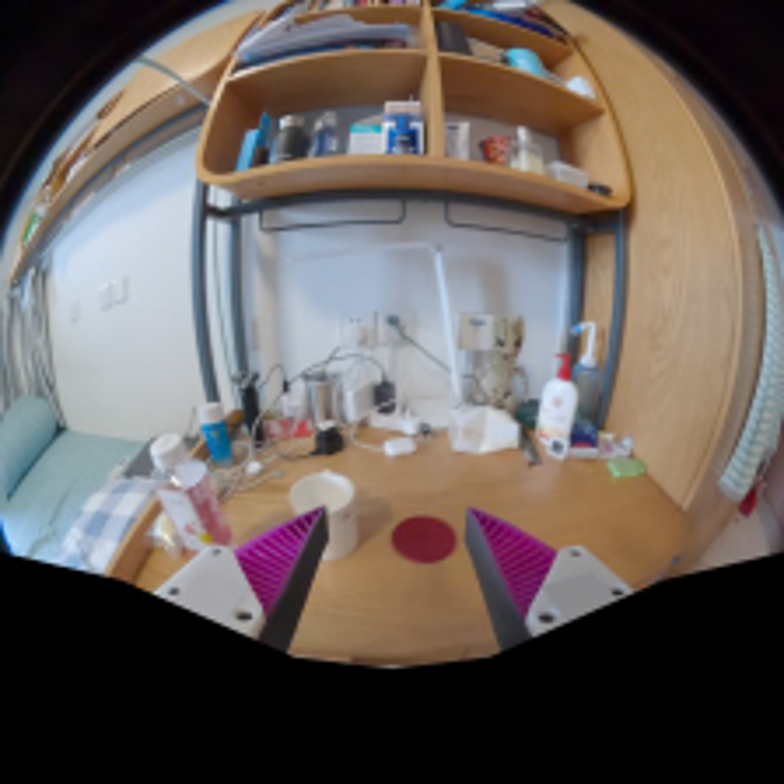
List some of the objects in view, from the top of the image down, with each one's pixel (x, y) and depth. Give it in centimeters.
blue white box: [365, 138], 37.9 cm
blue bottle: [404, 141], 37.1 cm
blue bottle: [586, 372], 57.6 cm
black power adapter: [383, 393], 64.5 cm
white pump bottle: [558, 407], 53.4 cm
blue bottle: [211, 418], 46.2 cm
white tissue pack: [474, 428], 56.0 cm
black power adapter: [330, 439], 55.9 cm
green soap bar: [621, 467], 45.1 cm
clear pink bottle: [190, 477], 23.7 cm
white cup: [330, 491], 36.9 cm
red round coaster: [421, 540], 36.8 cm

